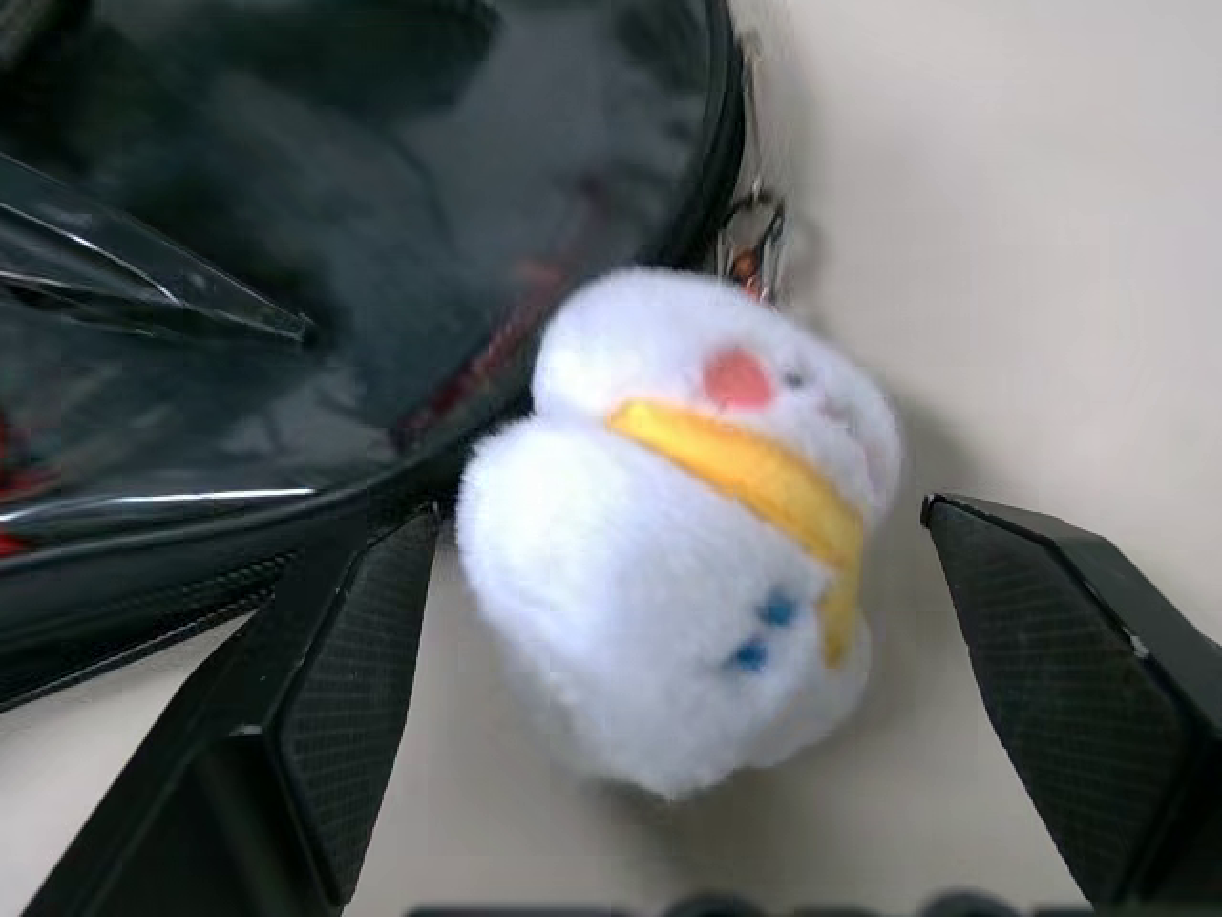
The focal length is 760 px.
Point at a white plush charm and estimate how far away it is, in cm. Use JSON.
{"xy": [669, 516], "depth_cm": 7.8}
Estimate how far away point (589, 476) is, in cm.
8.1
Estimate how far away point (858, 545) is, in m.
0.09
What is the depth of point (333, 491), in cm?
10.3
